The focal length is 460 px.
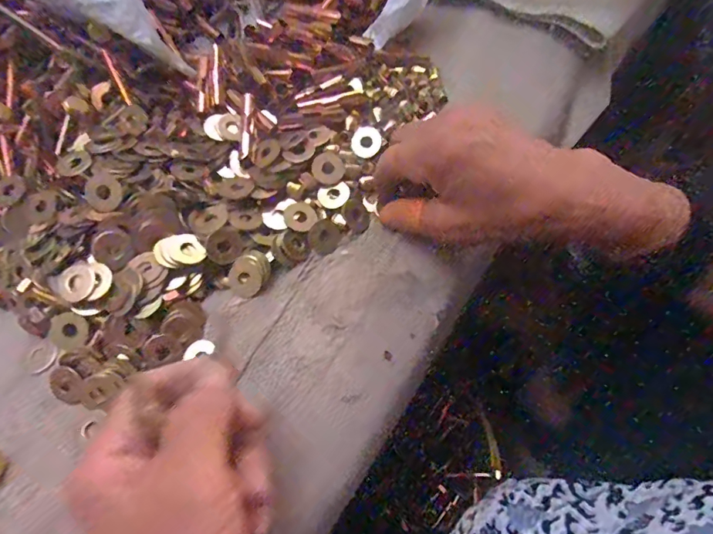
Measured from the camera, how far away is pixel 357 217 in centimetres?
29.9

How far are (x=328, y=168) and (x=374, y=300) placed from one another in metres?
0.09

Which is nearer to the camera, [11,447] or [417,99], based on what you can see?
[11,447]

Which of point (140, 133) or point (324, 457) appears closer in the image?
point (324, 457)

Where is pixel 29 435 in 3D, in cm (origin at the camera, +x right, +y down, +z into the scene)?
(-17.3, 8.9, 24.3)

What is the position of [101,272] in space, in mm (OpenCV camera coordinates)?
(-140, 3, 251)

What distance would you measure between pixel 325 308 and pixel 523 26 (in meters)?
0.26

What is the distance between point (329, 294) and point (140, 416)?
12.9cm

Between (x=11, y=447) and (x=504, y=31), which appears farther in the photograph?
(x=504, y=31)

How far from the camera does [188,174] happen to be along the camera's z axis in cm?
28.5

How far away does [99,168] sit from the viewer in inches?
10.57

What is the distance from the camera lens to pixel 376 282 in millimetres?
282

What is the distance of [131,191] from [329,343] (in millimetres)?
147

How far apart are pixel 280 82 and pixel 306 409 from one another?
8.58 inches

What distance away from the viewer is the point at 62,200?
0.28 metres

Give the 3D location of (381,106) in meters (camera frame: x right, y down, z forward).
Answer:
(0.018, -0.114, 0.326)

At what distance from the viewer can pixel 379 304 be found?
0.28 m

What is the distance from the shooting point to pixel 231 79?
314 millimetres

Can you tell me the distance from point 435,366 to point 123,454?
0.577ft

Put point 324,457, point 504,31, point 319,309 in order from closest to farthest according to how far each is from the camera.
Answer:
1. point 324,457
2. point 319,309
3. point 504,31

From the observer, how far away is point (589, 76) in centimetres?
34.3

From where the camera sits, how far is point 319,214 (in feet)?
0.97

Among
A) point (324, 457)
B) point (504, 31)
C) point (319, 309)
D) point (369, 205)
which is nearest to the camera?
point (324, 457)
